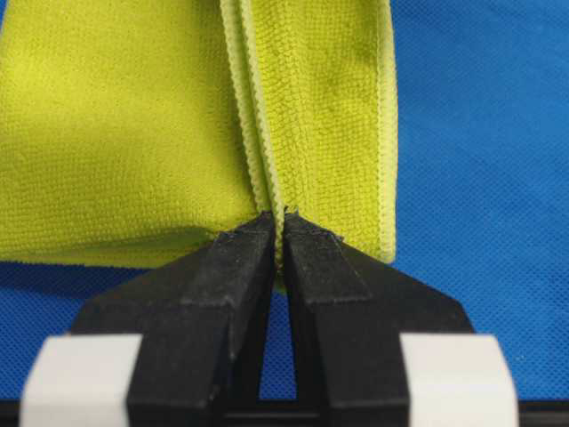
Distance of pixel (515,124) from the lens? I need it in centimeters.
15.9

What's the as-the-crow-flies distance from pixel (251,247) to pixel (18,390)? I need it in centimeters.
8.6

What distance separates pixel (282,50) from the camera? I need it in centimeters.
15.7

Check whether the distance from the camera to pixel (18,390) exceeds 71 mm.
Yes.

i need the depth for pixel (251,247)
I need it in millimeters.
112

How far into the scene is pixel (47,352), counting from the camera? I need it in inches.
2.7

